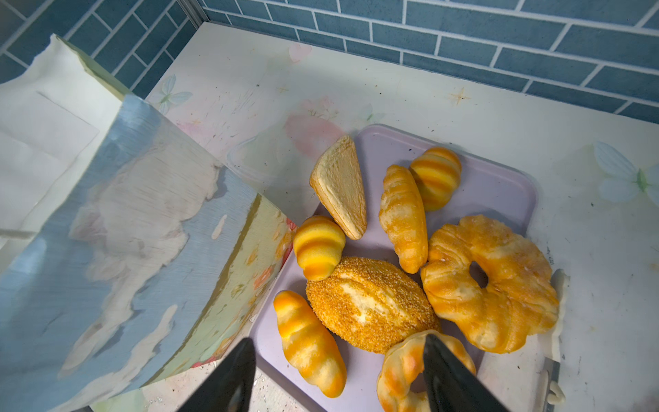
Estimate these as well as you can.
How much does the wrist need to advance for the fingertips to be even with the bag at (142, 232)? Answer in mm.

Looks like 73 millimetres.

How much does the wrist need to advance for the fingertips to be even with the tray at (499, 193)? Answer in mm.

Looks like 243 millimetres.

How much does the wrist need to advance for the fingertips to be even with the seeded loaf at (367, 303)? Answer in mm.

Looks like 131 millimetres.

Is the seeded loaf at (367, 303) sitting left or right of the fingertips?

Right, as far as I can tell.

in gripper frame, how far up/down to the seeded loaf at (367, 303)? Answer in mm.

You'd move 113 millimetres down.

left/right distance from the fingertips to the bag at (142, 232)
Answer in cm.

For the bag at (142, 232): 12.7 centimetres left.

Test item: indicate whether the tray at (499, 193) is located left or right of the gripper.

Pretty sure it's right.

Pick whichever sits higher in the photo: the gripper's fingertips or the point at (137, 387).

In the photo, the gripper's fingertips appear higher than the point at (137, 387).

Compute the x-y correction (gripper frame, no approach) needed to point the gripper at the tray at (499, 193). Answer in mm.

Go 235 millimetres right and 33 millimetres down.

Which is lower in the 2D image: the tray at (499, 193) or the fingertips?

In the 2D image, the fingertips appear lower than the tray at (499, 193).

